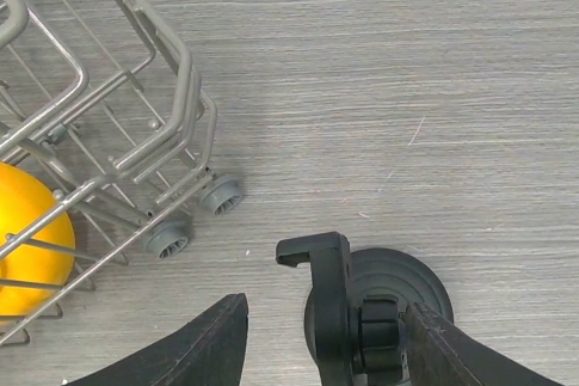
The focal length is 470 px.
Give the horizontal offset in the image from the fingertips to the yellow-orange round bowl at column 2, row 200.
left: 7.5in
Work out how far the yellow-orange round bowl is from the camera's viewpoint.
10.6in
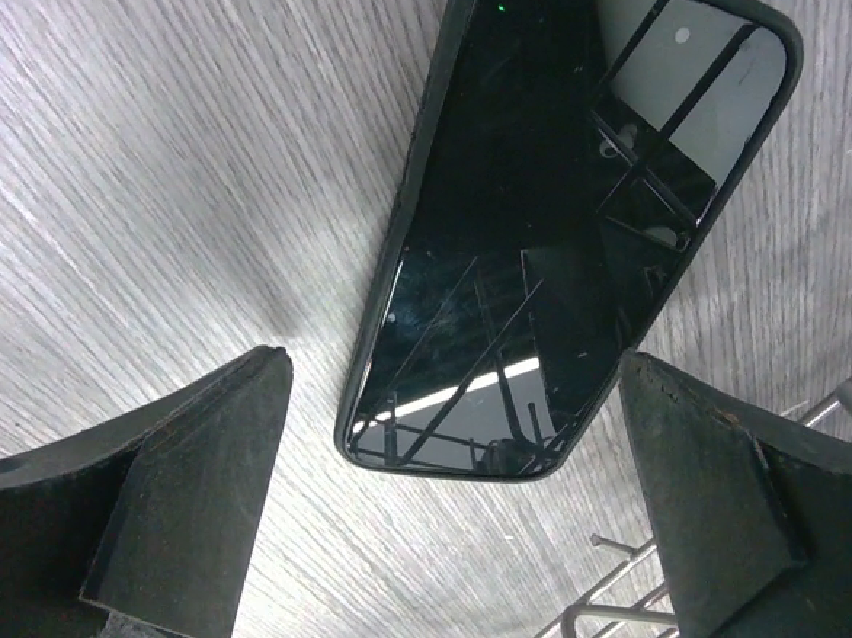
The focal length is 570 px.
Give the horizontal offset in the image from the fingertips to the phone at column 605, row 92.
right: 1.3in
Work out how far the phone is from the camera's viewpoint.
4.6in
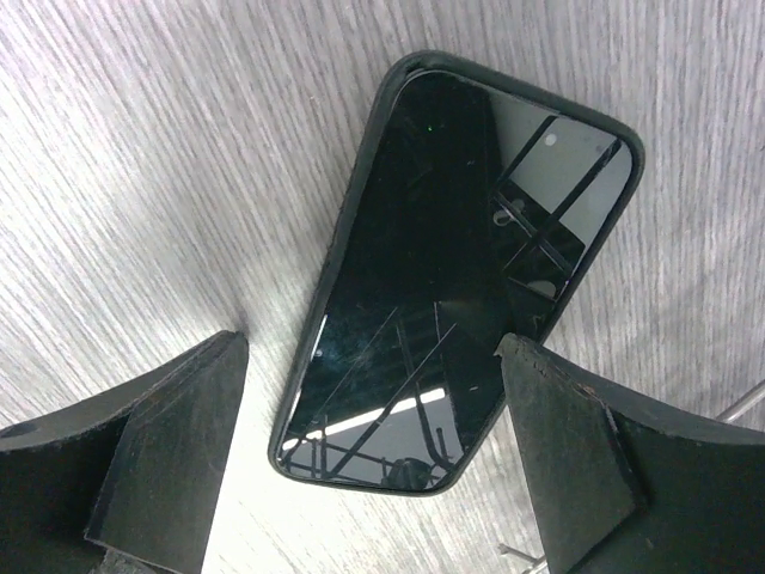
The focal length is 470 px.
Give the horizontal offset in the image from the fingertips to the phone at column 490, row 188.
right: 1.3in
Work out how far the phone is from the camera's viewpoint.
4.9in
